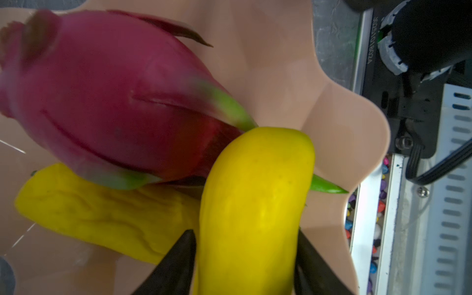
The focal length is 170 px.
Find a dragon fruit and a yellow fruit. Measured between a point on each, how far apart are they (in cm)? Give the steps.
Dragon fruit: pixel (110, 93), depth ≈ 6.4 cm
Yellow fruit: pixel (259, 178), depth ≈ 6.4 cm
Difference in the image plane ≈ 6.5 cm
Depth difference = 6.4 - 6.4 = 0.0 cm
Straight-line distance = √(difference in the image plane² + depth difference²) = √(6.5² + 0.0²) = 6.5 cm
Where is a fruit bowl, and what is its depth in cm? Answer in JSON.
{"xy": [261, 60], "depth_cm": 12.8}
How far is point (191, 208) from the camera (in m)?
0.114
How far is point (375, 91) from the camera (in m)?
0.153
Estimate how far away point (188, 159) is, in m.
0.089
